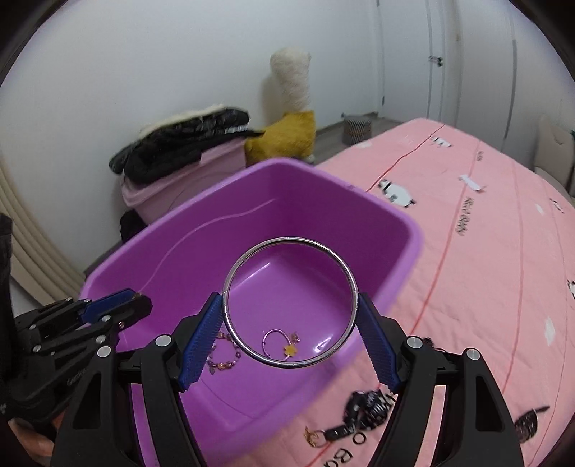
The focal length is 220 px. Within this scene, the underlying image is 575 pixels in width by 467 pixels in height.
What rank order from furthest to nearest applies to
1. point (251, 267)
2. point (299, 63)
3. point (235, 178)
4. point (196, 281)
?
point (299, 63) > point (251, 267) > point (196, 281) > point (235, 178)

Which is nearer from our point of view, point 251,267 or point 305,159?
point 251,267

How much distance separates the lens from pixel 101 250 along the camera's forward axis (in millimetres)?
1173

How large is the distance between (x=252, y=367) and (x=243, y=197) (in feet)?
0.835

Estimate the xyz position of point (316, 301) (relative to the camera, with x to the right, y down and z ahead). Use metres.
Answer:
(0.047, 0.095, 0.361)

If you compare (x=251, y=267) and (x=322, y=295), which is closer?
(x=322, y=295)

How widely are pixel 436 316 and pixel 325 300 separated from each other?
0.204m

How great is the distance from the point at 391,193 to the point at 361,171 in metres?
0.130

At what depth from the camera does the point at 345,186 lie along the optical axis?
266mm

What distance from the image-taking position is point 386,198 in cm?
51.4

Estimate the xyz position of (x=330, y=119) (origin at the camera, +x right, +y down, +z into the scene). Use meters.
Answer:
(0.448, -1.366, 2.101)

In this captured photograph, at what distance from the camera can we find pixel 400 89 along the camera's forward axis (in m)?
1.963

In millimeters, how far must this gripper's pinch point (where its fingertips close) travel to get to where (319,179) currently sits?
206

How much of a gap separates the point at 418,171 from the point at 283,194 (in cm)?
51.9

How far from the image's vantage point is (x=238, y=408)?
0.817ft

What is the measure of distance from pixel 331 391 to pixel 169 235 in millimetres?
309

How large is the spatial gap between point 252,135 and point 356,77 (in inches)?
73.58

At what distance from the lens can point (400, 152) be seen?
686 mm

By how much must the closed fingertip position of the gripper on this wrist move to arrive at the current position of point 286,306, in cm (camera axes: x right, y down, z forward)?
(-0.6, 6.6, 22.8)

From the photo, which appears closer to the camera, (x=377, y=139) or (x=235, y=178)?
(x=235, y=178)

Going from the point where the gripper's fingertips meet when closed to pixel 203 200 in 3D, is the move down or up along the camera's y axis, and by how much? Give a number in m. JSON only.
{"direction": "up", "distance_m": 0.095}

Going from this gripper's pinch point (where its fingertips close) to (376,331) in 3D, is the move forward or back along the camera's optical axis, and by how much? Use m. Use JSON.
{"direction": "back", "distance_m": 0.045}

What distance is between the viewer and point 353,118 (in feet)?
5.585

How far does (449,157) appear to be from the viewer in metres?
0.662

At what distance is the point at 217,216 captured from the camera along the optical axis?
0.301 m

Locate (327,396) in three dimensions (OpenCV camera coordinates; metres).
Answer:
(0.055, 0.215, 0.257)

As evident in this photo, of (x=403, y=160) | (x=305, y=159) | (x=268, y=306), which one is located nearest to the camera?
(x=268, y=306)
